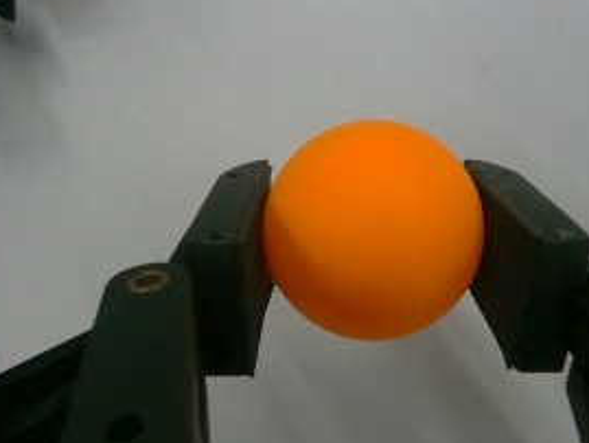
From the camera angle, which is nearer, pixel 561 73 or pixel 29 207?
pixel 561 73

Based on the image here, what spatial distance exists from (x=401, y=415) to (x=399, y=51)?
12.8 cm

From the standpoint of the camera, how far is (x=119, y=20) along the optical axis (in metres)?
0.230

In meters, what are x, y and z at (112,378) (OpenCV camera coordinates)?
(-0.020, 0.018, 0.055)

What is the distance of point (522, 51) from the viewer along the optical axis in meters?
0.162

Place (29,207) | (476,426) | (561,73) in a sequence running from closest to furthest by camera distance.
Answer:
1. (476,426)
2. (561,73)
3. (29,207)

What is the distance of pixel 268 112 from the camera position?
183mm

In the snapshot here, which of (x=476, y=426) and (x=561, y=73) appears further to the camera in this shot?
(x=561, y=73)

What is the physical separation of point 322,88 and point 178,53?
0.234 ft

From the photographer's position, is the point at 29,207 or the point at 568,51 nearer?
the point at 568,51

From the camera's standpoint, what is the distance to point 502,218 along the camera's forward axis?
0.080 metres

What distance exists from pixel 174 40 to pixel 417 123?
118 mm

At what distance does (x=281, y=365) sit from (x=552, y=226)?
97mm

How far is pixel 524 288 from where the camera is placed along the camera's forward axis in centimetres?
7.3

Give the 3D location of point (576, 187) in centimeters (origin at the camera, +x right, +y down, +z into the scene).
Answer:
(8.7, -1.1, 14.0)

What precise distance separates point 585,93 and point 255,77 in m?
0.121

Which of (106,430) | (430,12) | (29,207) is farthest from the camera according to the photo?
(29,207)

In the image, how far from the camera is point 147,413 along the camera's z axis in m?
0.051

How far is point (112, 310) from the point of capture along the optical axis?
0.220 feet

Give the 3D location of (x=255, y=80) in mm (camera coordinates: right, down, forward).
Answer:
(-15, -57, 191)

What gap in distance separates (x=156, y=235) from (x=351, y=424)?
0.308 feet

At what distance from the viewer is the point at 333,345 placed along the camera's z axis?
0.473 feet

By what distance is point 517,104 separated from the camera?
0.156 metres
